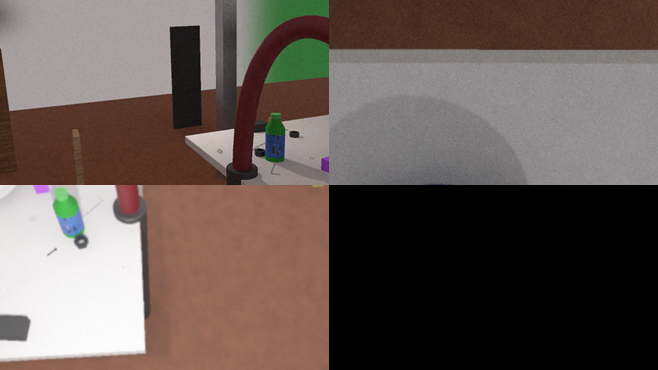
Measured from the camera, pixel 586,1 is 889 mm away.
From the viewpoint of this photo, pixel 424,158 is 193 mm away.
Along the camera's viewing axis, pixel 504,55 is 190 mm out.
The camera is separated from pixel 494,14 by 900 mm.
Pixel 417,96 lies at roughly 186 mm from the camera.
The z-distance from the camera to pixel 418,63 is 182 mm.
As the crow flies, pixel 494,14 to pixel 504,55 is 726 mm.
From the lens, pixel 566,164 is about 191 mm away.
